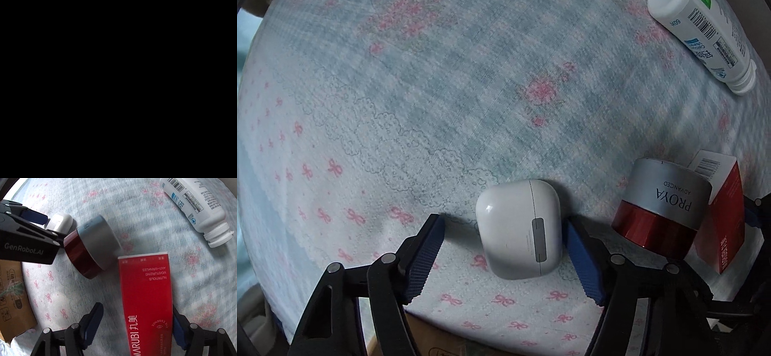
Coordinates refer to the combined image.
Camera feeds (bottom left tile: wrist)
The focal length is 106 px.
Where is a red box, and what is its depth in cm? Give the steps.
Position in the image: (147, 302)
Opposite edges: (123, 309), (172, 304)
Apparent span = √((172 − 123)² + (309 − 304)²) = 49 px
Actual span ≈ 4.1 cm
Distance = focal length × actual span / apparent span = 106 × 4.1 / 49 = 8.9 cm
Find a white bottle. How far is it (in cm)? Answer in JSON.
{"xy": [197, 202], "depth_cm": 7.5}
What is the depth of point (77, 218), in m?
0.118
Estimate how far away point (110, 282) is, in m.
0.123
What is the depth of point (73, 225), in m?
0.119
